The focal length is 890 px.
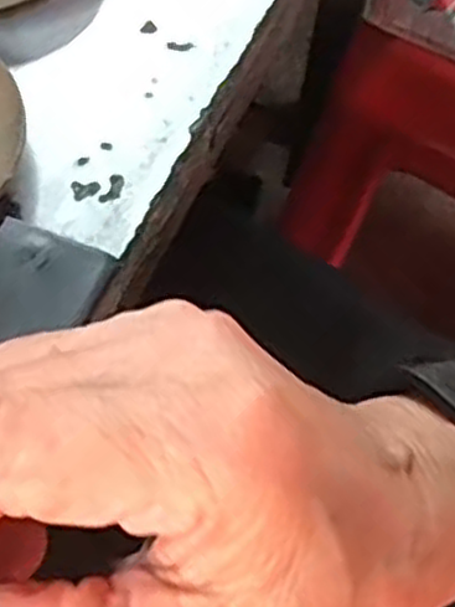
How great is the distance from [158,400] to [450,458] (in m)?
0.084

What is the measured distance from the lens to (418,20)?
52.1 cm

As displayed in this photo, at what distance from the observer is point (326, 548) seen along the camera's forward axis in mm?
164

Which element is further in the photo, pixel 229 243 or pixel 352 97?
pixel 352 97

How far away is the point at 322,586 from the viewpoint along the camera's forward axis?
0.551 ft

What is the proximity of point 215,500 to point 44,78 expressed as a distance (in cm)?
23.4

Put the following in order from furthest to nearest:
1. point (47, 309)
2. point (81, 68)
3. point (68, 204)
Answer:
point (81, 68), point (68, 204), point (47, 309)

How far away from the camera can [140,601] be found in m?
0.167

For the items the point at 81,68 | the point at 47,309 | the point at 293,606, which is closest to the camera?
the point at 293,606

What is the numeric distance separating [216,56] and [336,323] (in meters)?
0.174

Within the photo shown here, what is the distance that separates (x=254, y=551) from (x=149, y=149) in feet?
0.644

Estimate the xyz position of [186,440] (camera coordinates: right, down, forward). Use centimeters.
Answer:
(-0.7, 2.2, 14.8)

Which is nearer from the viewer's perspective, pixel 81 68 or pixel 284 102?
pixel 81 68

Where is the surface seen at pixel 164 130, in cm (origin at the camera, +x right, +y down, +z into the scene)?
(-2.4, -6.4, 32.7)

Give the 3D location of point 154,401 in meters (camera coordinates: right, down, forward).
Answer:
(-0.012, 0.016, 0.152)

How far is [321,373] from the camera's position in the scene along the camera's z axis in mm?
454

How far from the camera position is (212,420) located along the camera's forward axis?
0.487ft

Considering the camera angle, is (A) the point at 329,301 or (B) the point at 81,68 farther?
(A) the point at 329,301

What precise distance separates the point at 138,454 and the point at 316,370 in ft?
1.022

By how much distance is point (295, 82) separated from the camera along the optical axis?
0.828 metres

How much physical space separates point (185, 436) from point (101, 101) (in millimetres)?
214

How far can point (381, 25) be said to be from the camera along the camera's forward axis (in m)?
0.542

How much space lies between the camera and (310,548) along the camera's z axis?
0.162 metres
